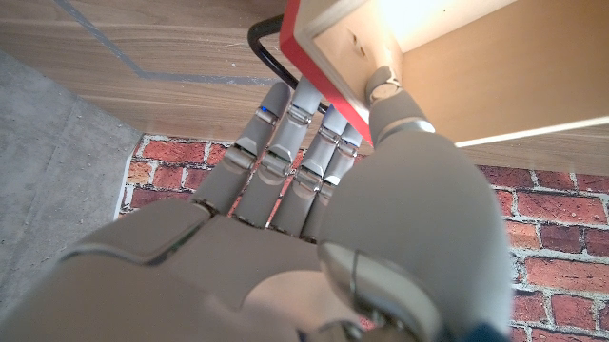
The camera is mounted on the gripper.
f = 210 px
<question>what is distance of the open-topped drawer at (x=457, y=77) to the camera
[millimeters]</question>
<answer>151mm.</answer>
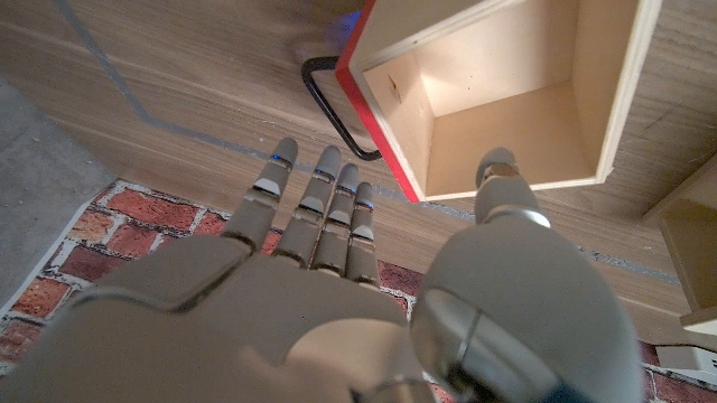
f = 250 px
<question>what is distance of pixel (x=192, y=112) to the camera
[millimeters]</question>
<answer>322mm.</answer>
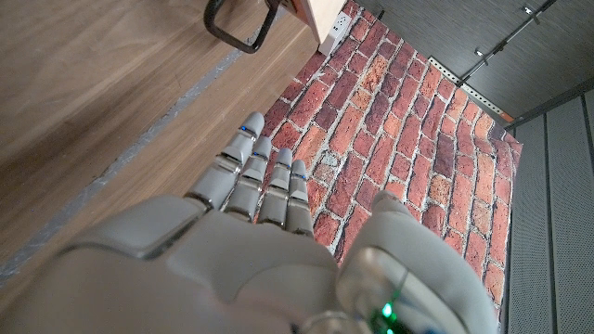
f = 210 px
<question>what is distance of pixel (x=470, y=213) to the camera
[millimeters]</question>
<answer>624mm.</answer>
